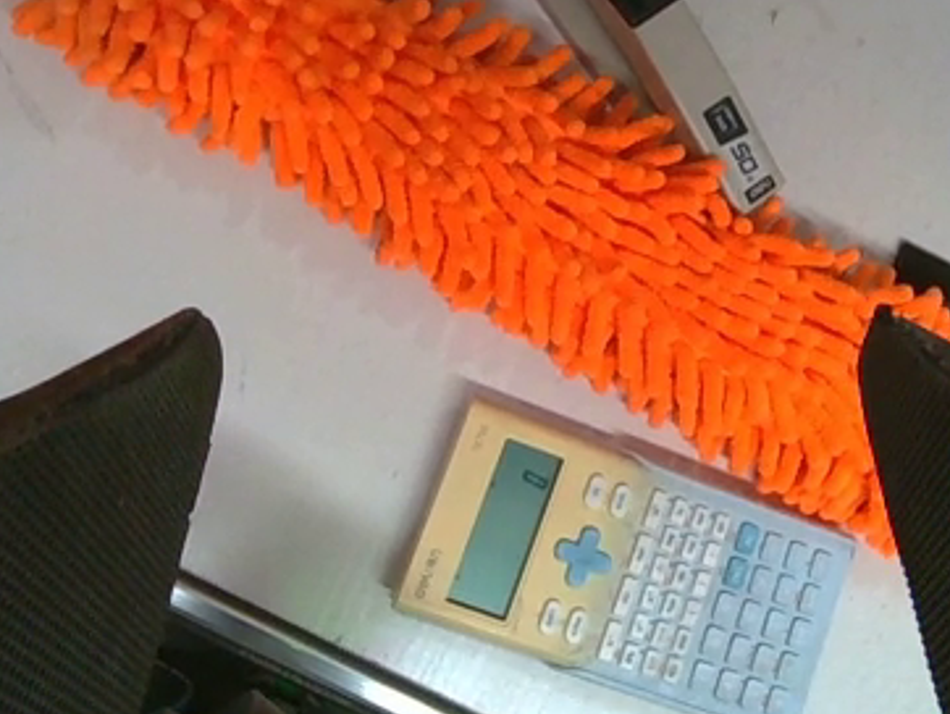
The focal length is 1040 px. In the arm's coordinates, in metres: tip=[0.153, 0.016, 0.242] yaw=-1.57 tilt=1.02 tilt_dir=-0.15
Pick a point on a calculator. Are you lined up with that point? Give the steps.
Calculator: at (568, 547)
Going straight down, the gripper lands at: (387, 340)
Error right in the picture ~ 0.064 m
Error up in the picture ~ -0.073 m
Picture right, in the arm's axes = (cos(yaw), sin(yaw)) = (cos(-1.57), sin(-1.57)) = (0.001, -1.000)
Picture up, in the arm's axes = (-sin(yaw), cos(yaw)) = (1.000, 0.001)
Move = error right * picture right + error up * picture up = 0.064 * (0.001, -1.000) + (-0.073) * (1.000, 0.001) = (-0.073, -0.064) m
New position = tip + move = (0.153, 0.016) + (-0.073, -0.064) = (0.080, -0.048) m
Length of the move = sqrt((-0.073)**2 + (-0.064)**2) = 0.097 m
Lined up (within 0.02 m)? 0.097 >= 0.02, so no
